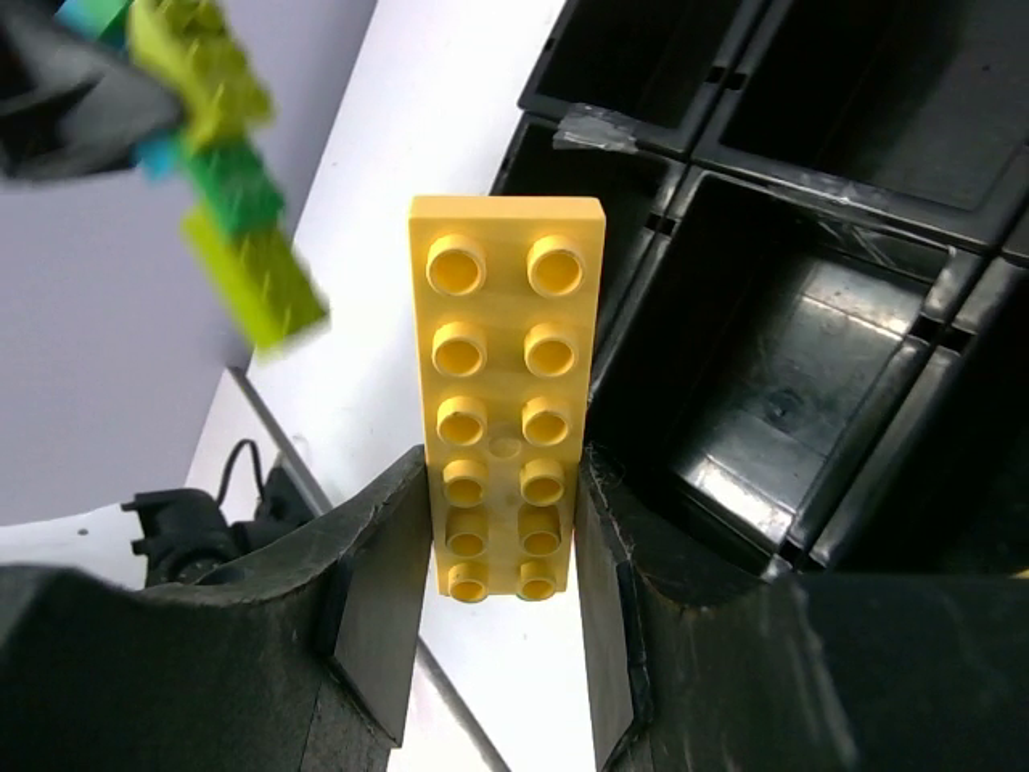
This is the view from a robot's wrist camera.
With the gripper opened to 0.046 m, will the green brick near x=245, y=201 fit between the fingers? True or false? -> True.
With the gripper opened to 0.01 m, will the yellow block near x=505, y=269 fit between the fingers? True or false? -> False.
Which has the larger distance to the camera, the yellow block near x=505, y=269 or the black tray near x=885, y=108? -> The black tray is deeper.
